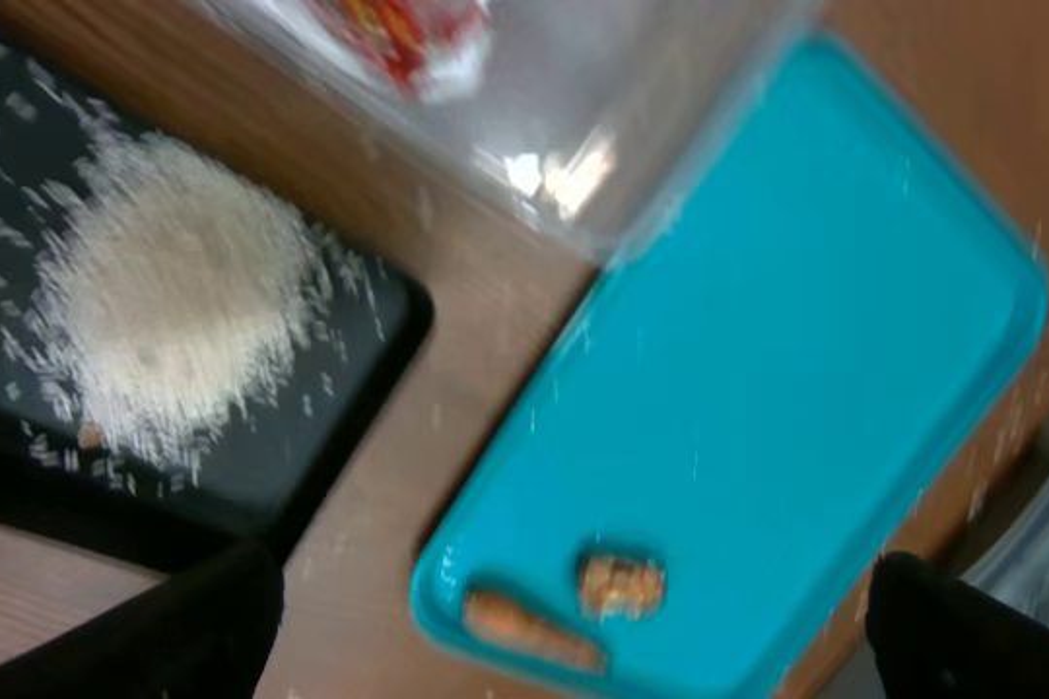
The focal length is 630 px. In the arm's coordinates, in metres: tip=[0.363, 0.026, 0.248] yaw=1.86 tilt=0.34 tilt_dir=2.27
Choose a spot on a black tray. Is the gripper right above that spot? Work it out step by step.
Black tray: at (111, 505)
Where the gripper would land: (423, 266)
Gap right in the image: about -0.162 m
Gap up in the image: about -0.113 m
Image right, in the arm's axes = (cos(yaw), sin(yaw)) = (cos(1.86), sin(1.86)) = (-0.285, 0.958)
Image up, in the arm's axes = (-sin(yaw), cos(yaw)) = (-0.958, -0.285)
Move = gap right * image right + gap up * image up = -0.162 * (-0.285, 0.958) + (-0.113) * (-0.958, -0.285) = (0.154, -0.123) m
Target = tip + move = (0.363, 0.026) + (0.154, -0.123) = (0.517, -0.097) m
Length of the move = sqrt(0.154^2 + (-0.123)^2) = 0.197 m
Lined up (within 0.02 m)? 0.197 >= 0.02, so no
